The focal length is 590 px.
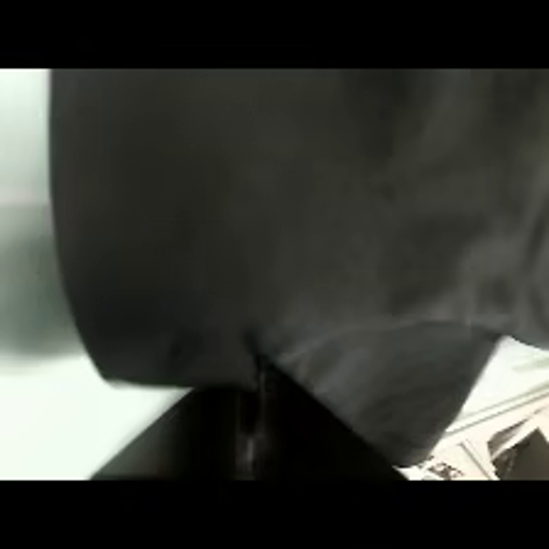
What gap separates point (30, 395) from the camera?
5.89 inches

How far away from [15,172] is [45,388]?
0.070 meters

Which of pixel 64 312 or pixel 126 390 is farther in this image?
pixel 126 390

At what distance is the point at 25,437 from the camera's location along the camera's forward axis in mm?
163

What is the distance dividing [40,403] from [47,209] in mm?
67

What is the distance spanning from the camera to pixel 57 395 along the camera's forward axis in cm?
15.5

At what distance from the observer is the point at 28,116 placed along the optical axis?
92 mm

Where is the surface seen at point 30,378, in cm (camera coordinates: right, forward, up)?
(-5.5, 14.4, -2.3)

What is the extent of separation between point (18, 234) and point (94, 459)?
0.109 meters

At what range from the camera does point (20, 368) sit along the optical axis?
13.9 centimetres

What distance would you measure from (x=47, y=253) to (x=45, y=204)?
0.013 metres

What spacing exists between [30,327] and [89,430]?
5.9 cm

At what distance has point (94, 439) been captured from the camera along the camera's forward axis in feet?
0.606

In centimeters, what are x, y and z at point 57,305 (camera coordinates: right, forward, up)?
(-4.3, 12.9, -0.5)

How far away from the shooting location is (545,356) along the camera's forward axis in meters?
0.398

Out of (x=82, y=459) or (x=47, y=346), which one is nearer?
(x=47, y=346)

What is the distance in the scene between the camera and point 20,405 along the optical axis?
0.151 meters

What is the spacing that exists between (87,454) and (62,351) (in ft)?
0.202

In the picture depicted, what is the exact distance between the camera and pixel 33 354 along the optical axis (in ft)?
0.451

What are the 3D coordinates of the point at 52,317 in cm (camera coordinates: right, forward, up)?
(-4.5, 13.1, -0.8)
